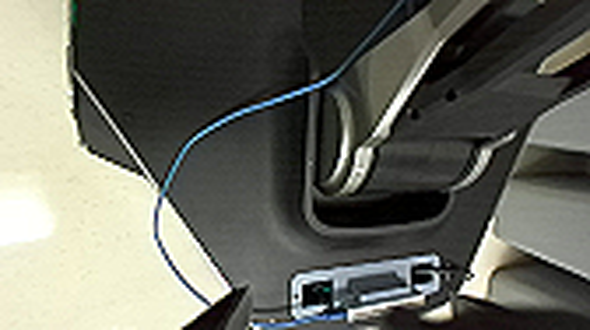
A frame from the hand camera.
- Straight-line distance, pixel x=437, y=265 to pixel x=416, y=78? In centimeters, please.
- 31.2cm
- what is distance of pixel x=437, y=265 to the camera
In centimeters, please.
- 45.0cm
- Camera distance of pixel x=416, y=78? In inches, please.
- 9.7in
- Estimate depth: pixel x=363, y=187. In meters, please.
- 0.314m
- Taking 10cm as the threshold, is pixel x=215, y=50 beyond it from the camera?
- Yes
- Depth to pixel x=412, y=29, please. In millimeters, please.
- 244mm
